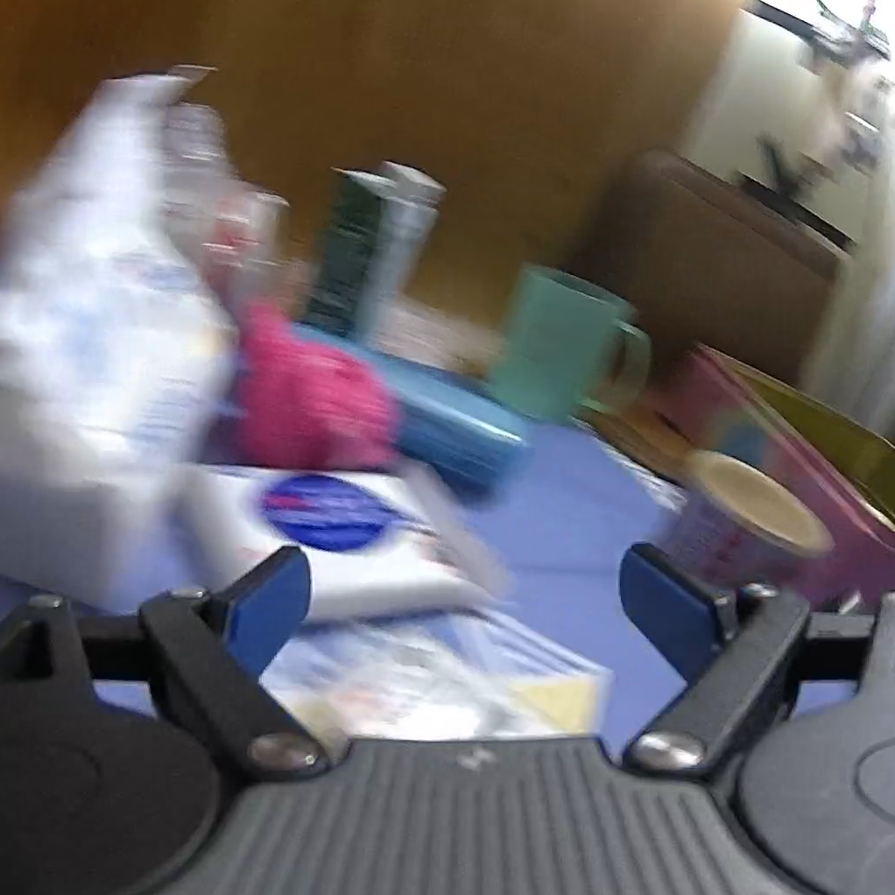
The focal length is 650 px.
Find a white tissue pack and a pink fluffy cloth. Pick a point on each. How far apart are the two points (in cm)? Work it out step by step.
White tissue pack: at (384, 544), depth ≈ 21.9 cm
Pink fluffy cloth: at (316, 409), depth ≈ 23.8 cm
Difference in the image plane ≈ 5.4 cm
Depth difference = 23.8 - 21.9 = 1.9 cm
Total distance = sqrt(difference in the image plane^2 + depth difference^2) = sqrt(5.4^2 + 1.9^2) = 5.7 cm
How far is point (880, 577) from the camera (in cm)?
31.8
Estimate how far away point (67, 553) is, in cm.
14.3
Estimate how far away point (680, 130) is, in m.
0.51
